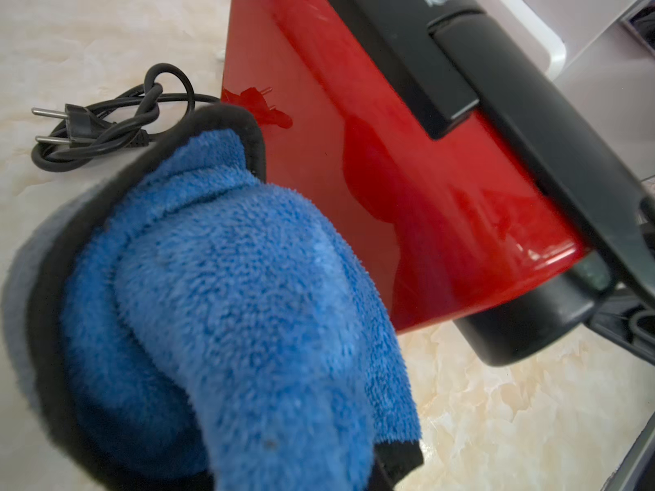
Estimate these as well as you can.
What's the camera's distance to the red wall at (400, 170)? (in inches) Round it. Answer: 4 in.
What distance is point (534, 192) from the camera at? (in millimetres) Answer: 80 mm.
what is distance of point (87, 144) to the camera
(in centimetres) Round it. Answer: 20 cm.
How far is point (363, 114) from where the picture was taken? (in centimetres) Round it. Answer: 10 cm.
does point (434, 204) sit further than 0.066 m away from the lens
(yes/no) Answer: Yes.
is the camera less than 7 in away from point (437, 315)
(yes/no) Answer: Yes.
